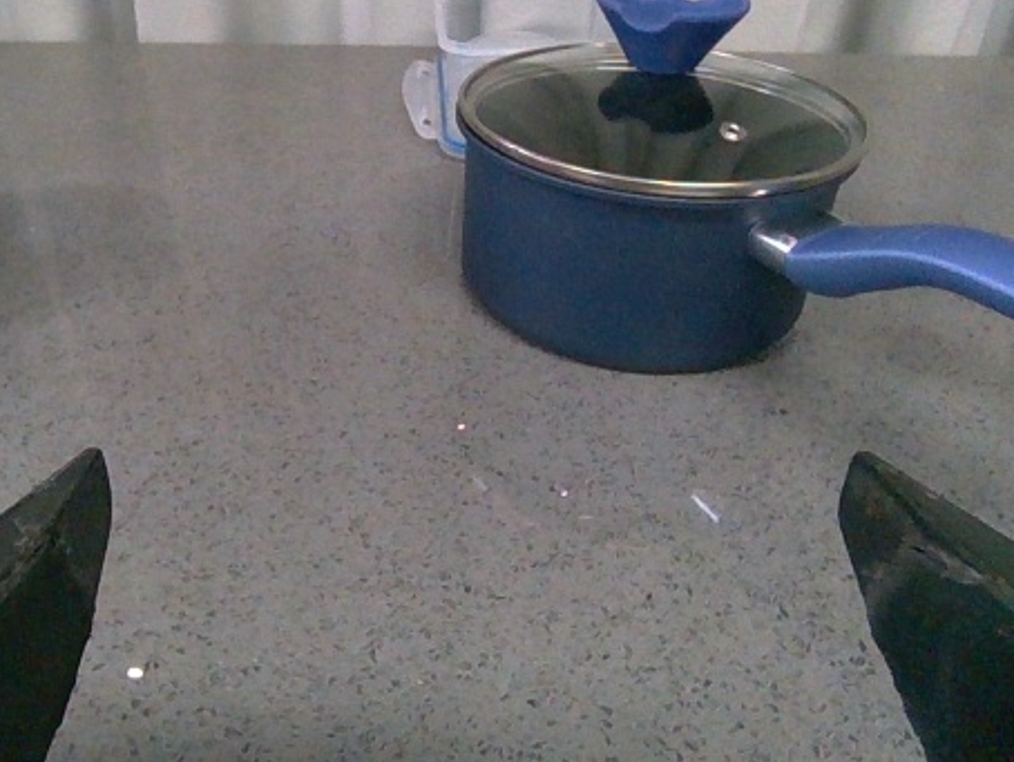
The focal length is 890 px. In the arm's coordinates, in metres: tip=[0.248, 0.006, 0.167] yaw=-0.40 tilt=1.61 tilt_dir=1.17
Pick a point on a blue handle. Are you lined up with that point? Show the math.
Blue handle: at (952, 278)
Going straight down, the gripper lands: below the image
Offset right in the image ~ 0.158 m
Offset up in the image ~ 0.154 m
Image right, in the arm's axes = (cos(yaw), sin(yaw)) = (cos(-0.40), sin(-0.40)) = (0.921, -0.389)
Image up, in the arm's axes = (-sin(yaw), cos(yaw)) = (0.389, 0.921)
Move = offset right * image right + offset up * image up = 0.158 * (0.921, -0.389) + 0.154 * (0.389, 0.921) = (0.205, 0.080) m
Goal = tip + move = (0.248, 0.006) + (0.205, 0.080) = (0.453, 0.086) m
Length of the move = sqrt(0.205**2 + 0.080**2) = 0.220 m
Lined up (within 0.02 m)? 0.220 >= 0.02, so no
